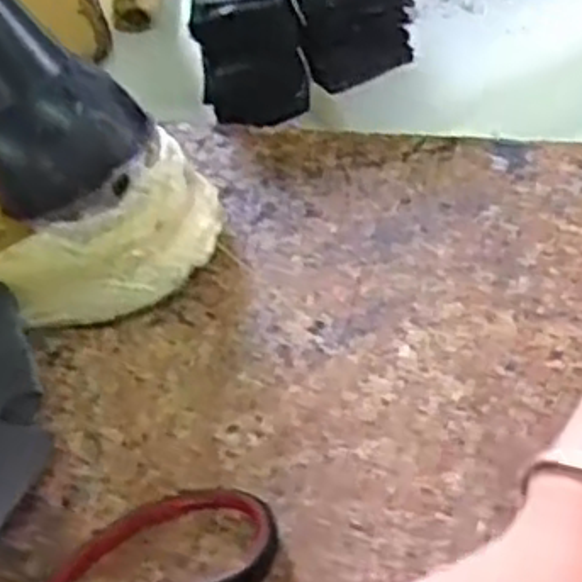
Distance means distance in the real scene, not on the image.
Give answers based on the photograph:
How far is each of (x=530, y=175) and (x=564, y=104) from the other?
0.314ft

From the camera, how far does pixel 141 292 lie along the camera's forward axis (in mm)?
437

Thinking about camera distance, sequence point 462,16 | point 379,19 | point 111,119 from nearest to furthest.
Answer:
point 111,119 < point 379,19 < point 462,16

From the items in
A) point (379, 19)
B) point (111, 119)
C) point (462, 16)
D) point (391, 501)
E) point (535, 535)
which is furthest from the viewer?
point (462, 16)

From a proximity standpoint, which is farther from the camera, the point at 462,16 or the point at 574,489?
the point at 462,16

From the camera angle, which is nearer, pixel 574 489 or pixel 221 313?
pixel 574 489

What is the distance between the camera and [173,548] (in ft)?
1.24

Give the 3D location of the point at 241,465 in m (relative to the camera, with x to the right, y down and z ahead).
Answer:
(-0.019, 0.068, 0.395)

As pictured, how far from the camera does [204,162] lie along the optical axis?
0.51 m

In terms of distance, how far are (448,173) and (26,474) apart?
0.773 feet

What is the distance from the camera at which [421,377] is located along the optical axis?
41.0 centimetres

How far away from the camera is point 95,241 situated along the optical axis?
0.42 m

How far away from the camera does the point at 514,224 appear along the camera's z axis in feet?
1.50

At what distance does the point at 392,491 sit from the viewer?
378mm

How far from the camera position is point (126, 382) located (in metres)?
0.43

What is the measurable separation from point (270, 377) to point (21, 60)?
0.16 metres

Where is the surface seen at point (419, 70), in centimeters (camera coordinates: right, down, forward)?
(7.0, -11.9, 54.5)

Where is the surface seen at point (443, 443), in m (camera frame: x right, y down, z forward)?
(0.059, 0.059, 0.389)

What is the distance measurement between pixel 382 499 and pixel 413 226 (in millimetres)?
141

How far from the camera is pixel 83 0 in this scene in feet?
1.94

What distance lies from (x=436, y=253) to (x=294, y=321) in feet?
0.24

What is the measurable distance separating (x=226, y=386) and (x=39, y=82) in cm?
14.0

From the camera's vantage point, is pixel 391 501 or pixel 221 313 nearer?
pixel 391 501
